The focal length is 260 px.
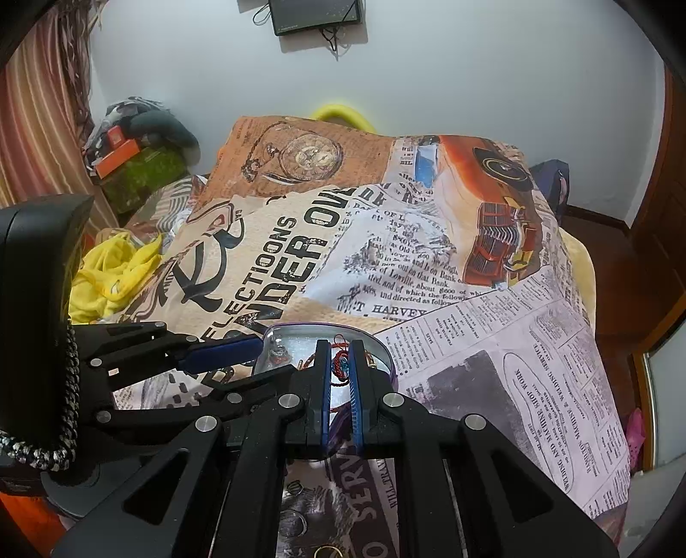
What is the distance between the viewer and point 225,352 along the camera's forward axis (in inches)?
5.72

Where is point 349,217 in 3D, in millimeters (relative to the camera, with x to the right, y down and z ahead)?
(18, -76, 297)

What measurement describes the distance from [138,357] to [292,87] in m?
1.374

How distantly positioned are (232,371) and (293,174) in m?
0.393

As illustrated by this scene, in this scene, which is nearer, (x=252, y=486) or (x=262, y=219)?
(x=252, y=486)

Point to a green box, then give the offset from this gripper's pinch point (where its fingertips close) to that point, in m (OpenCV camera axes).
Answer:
(142, 176), offset (-1.086, -0.641, 0.985)

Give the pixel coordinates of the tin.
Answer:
(384, 349)

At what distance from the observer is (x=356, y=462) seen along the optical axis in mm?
143

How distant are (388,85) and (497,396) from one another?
1286 millimetres

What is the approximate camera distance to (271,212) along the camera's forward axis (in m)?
0.314

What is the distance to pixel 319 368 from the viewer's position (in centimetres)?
9.6

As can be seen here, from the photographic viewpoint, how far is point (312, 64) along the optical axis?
92.9cm

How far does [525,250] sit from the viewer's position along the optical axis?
27.5 centimetres

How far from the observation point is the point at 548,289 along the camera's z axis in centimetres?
21.8

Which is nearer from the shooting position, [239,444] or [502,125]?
[239,444]

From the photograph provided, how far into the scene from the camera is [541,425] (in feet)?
0.417

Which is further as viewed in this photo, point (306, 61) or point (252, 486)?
point (306, 61)

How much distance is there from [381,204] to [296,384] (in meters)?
0.285

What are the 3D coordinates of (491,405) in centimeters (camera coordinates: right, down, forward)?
(11.2, 8.7, 15.0)
